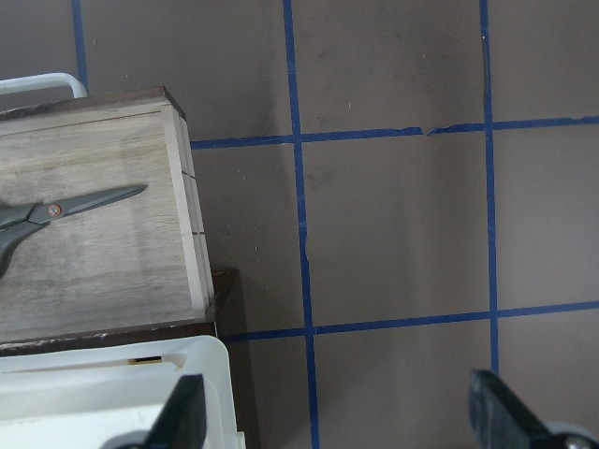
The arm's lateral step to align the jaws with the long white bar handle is 8.9 inches to the left.
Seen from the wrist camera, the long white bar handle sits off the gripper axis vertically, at 6.2 inches up.
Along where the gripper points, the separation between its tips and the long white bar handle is 8.6 inches.
